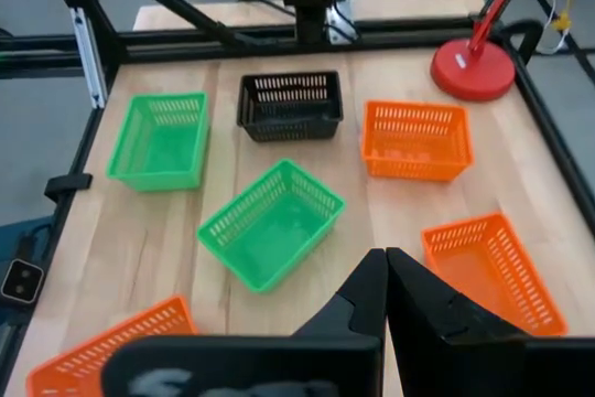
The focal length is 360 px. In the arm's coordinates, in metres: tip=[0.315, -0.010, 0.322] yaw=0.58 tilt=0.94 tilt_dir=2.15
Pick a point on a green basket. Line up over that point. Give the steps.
Green basket: pixel (271, 224)
Going straight down, the gripper lands at: (361, 384)
Gap right in the image ~ -0.117 m
Gap up in the image ~ 0.194 m
Image right, in the arm's axes = (cos(yaw), sin(yaw)) = (cos(0.58), sin(0.58)) = (0.836, 0.548)
Image up, in the arm's axes = (-sin(yaw), cos(yaw)) = (-0.548, 0.836)
Move = gap right * image right + gap up * image up = -0.117 * (0.836, 0.548) + 0.194 * (-0.548, 0.836) = (-0.204, 0.098) m
Target = tip + move = (0.315, -0.010) + (-0.204, 0.098) = (0.111, 0.088) m
Distance to move = sqrt((-0.204)**2 + 0.098**2) = 0.226 m
Lined up already (within 0.02 m)? 0.226 >= 0.02, so no
